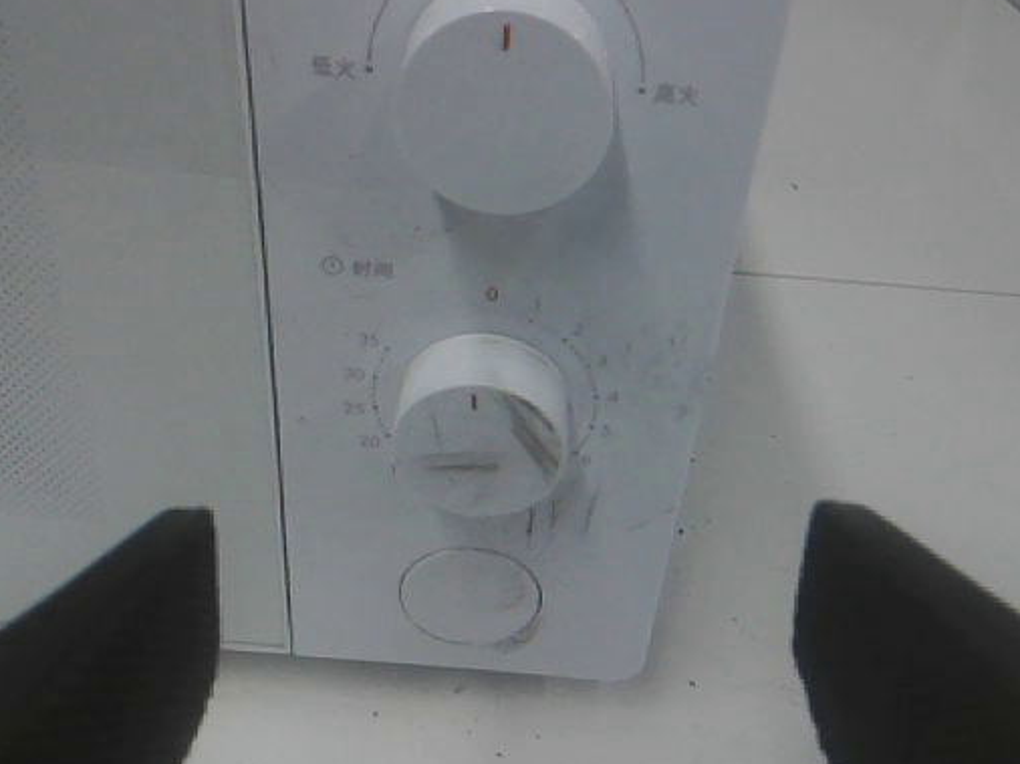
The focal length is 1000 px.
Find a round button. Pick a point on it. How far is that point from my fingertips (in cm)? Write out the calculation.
Where the fingertips would meet: at (511, 578), depth ≈ 12.0 cm
Round button: at (476, 597), depth ≈ 25.3 cm
Forward = object depth − fingertip depth = 25.3 − 12.0 = 13.3 cm
Right of the fingertips ≈ -0.8 cm
Down from the fingertips ≈ 3.9 cm
Straight-line distance = √(forward² + right² + down²) = √(13.3² + (-0.8)² + 3.9²) = 13.9 cm
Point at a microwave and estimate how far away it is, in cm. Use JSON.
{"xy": [305, 198], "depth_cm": 19.4}
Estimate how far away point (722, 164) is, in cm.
18.6
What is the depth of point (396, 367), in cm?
21.4
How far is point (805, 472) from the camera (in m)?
0.374
